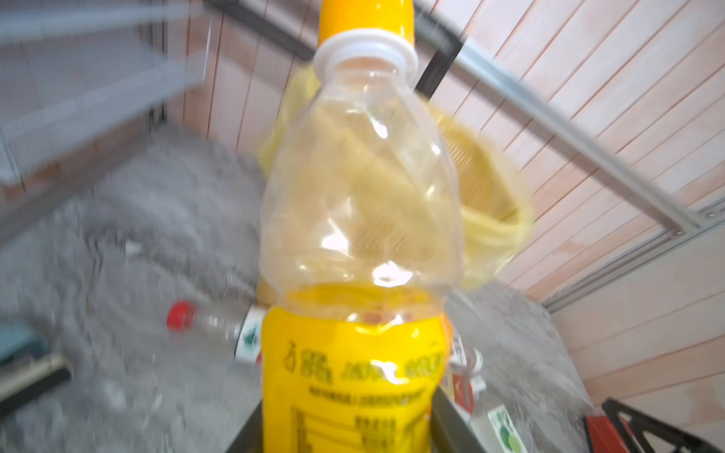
Estimate how far from the lens point (552, 379) is. (in centimetres) Return JSON.
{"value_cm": 62.4}

What's the distance to point (137, 187) from the camera position (centimetres)? Return JSON.
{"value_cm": 42.2}

Point (207, 375) further away than point (611, 447)? Return JSON.
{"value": false}

Quick one: depth of point (499, 45) (centimetres)? Return JSON.
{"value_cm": 49.7}

does the camera sit more than 40 cm from point (568, 133)
Return JSON.
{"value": true}

Tell me the distance between the camera and point (51, 268). (in centimetres) Return JSON.
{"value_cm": 30.1}

